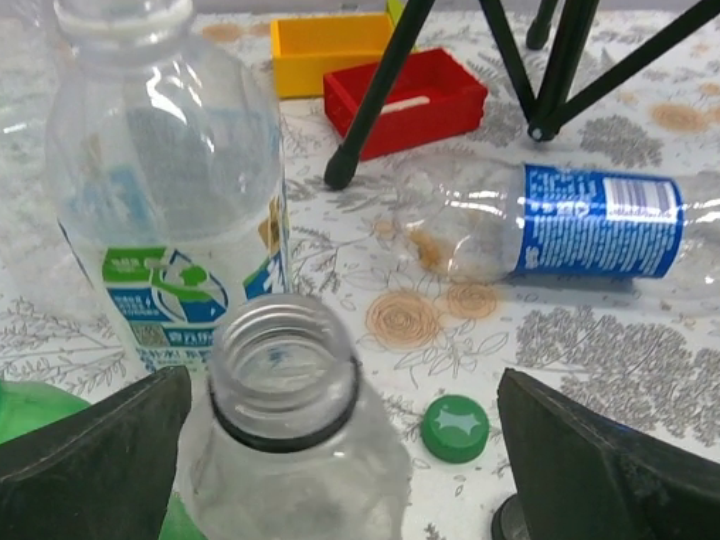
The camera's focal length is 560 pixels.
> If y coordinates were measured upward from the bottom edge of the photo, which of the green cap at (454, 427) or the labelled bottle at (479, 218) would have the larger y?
The labelled bottle
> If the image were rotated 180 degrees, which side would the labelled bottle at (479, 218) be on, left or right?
Left
